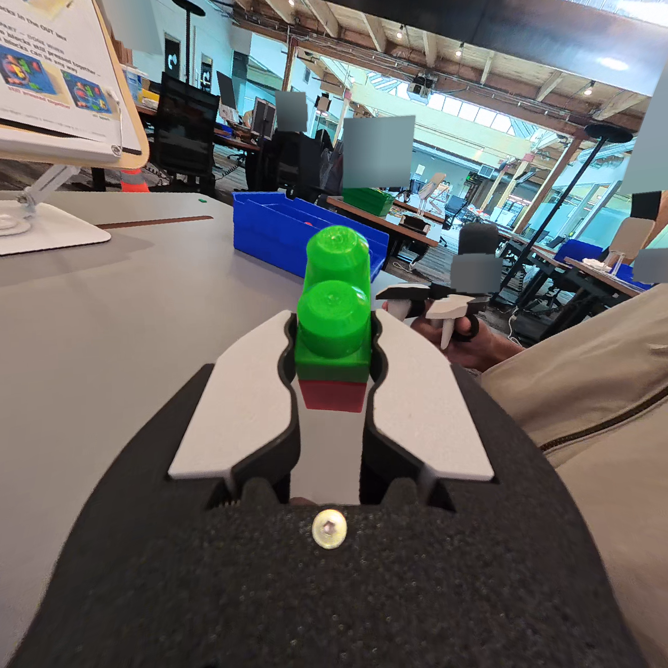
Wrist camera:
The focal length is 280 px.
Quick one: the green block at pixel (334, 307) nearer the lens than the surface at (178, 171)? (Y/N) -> Y.
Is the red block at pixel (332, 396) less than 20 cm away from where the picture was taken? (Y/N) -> Y.
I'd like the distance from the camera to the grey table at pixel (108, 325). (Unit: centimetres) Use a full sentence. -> Looking through the camera, the grey table at pixel (108, 325) is about 29.2 cm away.
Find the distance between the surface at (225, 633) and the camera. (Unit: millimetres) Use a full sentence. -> The surface at (225, 633) is at a depth of 38 mm.
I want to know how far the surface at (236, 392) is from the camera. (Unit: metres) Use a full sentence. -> In this image, the depth of the surface at (236, 392) is roughly 0.082 m.
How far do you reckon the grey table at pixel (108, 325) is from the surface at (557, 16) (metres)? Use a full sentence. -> The vector from the grey table at pixel (108, 325) to the surface at (557, 16) has a length of 4.653 m.
